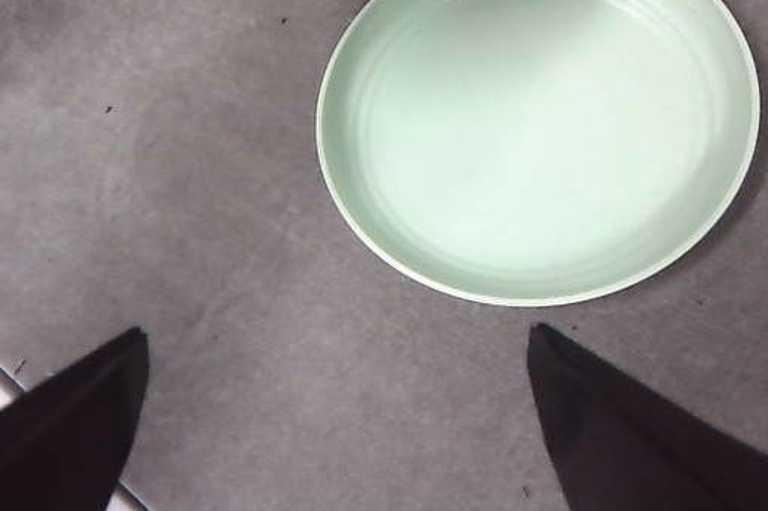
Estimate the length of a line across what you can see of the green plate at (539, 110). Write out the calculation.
Actual span ≈ 20.0 cm
Opposite edges: (317, 116), (758, 116)
Span in pixels = 758 - 317 = 441 px
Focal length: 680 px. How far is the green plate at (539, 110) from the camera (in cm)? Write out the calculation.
Distance = focal length · actual span / span in pixels = 680 · 20.0 / 441 = 30.8 cm
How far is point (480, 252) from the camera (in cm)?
32.1
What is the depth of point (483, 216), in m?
0.330
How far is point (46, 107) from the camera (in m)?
0.439
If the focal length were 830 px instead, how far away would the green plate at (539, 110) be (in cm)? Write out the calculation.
Distance = focal length · actual span / span in pixels = 830 · 20.0 / 441 = 37.6 cm
